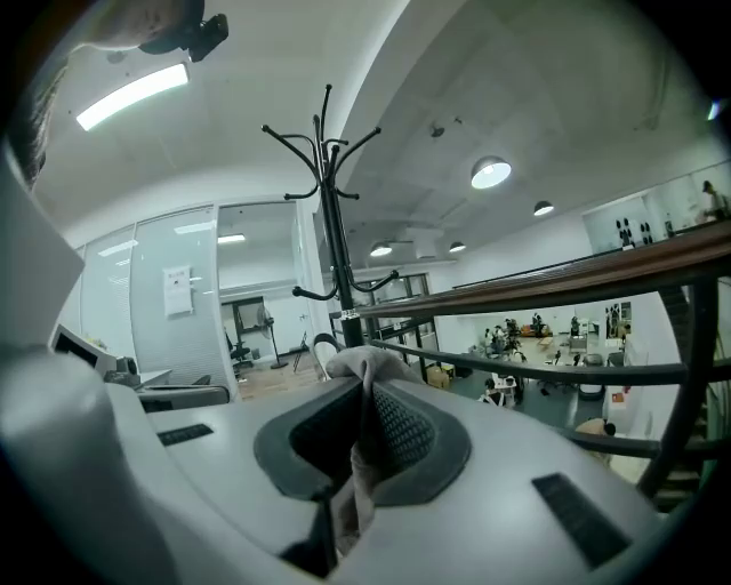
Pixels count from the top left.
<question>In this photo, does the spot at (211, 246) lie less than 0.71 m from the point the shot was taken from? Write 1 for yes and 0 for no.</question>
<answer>0</answer>
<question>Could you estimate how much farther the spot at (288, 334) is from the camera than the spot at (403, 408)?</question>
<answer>Around 3.55 m deeper.</answer>
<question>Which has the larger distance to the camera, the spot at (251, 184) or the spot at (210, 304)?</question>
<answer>The spot at (251, 184).</answer>
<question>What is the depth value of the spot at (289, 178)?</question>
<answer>1.69 m.</answer>
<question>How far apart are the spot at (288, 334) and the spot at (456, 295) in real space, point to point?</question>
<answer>3.86 m or so.</answer>
